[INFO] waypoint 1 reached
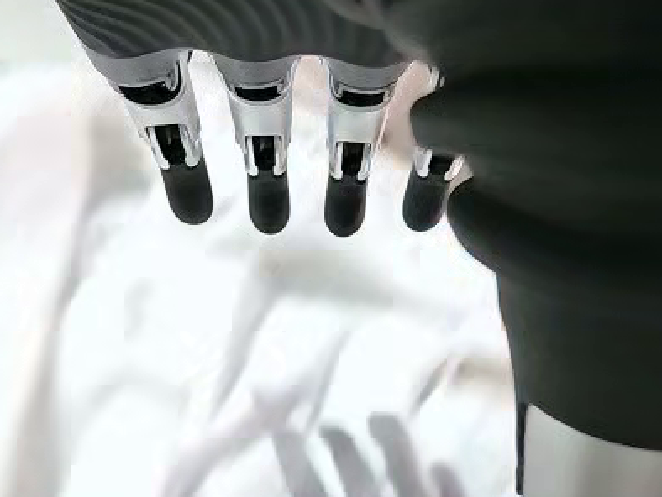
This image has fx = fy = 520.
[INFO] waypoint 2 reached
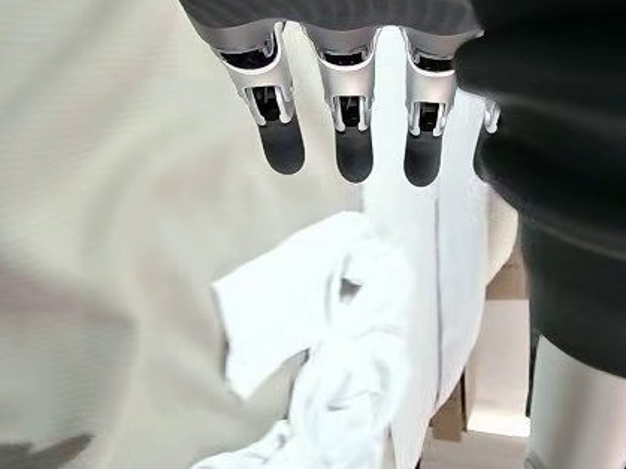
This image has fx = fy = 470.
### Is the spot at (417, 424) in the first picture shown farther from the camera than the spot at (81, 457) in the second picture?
No

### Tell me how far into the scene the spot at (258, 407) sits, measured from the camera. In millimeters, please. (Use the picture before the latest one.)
About 216 mm

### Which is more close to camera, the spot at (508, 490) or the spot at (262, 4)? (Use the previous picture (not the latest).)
The spot at (262, 4)

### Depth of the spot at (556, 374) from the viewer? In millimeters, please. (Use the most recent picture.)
About 66 mm

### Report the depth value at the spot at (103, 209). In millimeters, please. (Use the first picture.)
About 285 mm

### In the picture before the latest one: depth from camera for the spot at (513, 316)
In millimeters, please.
About 69 mm

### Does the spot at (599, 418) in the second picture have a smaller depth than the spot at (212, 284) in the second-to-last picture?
Yes

